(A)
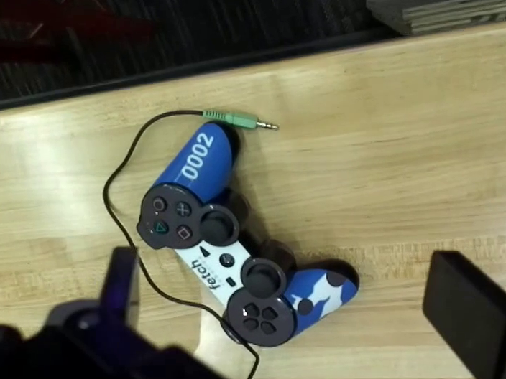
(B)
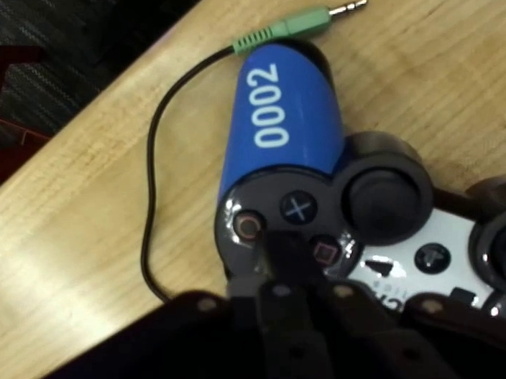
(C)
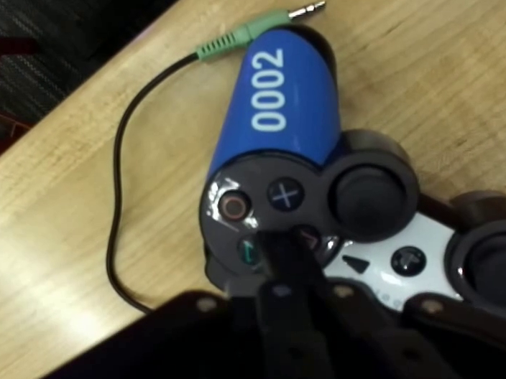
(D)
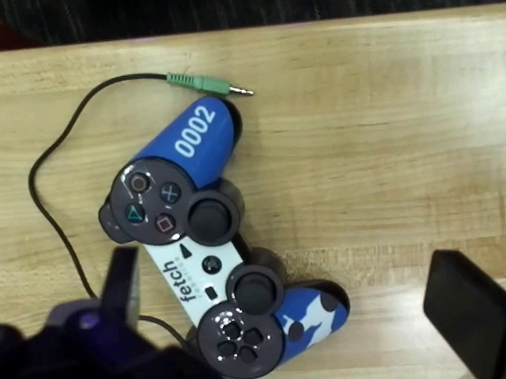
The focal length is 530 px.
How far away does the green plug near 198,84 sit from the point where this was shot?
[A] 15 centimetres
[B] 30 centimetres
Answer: B
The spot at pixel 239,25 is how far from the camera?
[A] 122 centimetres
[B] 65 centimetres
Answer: A
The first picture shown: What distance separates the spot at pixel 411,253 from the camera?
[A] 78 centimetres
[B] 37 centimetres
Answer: B
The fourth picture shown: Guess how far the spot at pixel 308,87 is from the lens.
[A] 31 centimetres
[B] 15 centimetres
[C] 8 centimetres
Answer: A
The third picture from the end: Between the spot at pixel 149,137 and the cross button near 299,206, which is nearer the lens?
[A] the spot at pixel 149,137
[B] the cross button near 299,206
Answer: B
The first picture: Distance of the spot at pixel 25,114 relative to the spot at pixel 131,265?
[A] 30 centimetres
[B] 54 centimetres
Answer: A
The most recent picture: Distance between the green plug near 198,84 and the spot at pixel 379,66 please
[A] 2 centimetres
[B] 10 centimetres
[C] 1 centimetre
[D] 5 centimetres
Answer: B
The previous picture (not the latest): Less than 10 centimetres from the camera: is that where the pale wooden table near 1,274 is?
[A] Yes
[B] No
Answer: B
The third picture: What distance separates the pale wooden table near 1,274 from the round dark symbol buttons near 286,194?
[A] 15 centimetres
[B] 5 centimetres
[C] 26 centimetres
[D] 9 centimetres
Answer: A
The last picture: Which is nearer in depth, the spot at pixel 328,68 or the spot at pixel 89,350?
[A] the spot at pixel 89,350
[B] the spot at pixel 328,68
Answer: A
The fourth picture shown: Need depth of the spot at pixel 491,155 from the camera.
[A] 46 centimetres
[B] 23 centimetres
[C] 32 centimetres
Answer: C
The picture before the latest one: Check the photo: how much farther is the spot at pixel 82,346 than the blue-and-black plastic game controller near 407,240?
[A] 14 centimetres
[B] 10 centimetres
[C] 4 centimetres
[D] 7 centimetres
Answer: D
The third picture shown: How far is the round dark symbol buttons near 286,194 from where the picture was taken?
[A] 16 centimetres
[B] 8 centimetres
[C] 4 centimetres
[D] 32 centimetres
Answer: A
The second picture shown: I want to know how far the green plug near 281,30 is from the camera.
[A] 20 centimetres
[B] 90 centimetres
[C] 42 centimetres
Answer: A
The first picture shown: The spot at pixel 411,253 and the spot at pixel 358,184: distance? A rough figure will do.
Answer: 6 centimetres.
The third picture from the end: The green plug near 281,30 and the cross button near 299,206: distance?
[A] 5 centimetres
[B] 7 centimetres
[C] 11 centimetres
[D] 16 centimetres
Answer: B
